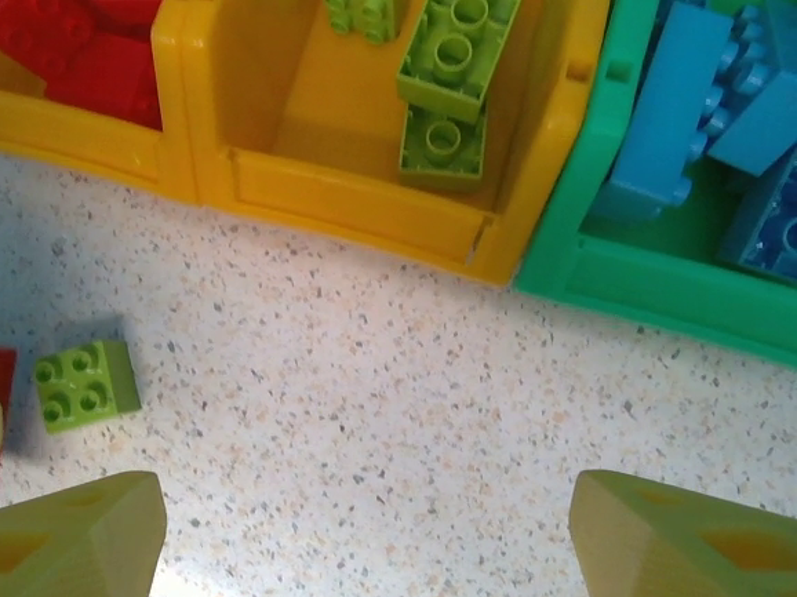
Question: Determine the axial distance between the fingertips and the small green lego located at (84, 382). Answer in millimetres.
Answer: ~110 millimeters

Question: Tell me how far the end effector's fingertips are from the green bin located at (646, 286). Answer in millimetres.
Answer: ~131 millimeters

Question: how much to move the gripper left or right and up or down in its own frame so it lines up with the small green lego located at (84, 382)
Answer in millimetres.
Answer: 112 millimeters to the left, then 54 millimeters down

